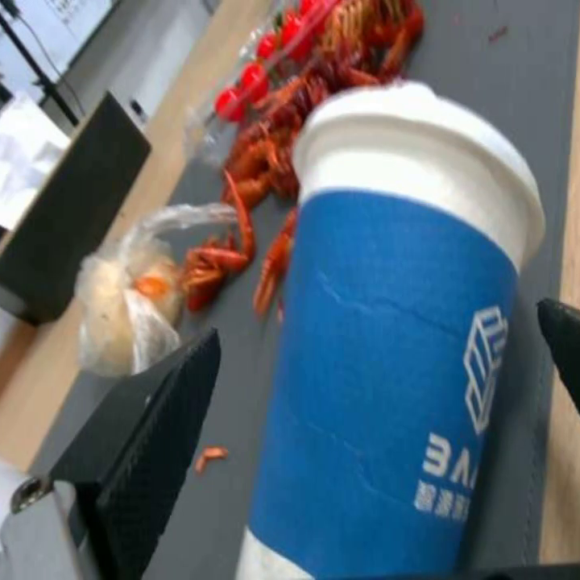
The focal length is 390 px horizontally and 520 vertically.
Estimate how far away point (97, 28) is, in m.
2.18
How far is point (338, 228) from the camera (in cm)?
11.1
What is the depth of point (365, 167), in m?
0.11
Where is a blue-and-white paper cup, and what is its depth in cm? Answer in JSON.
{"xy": [420, 218], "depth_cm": 10.1}
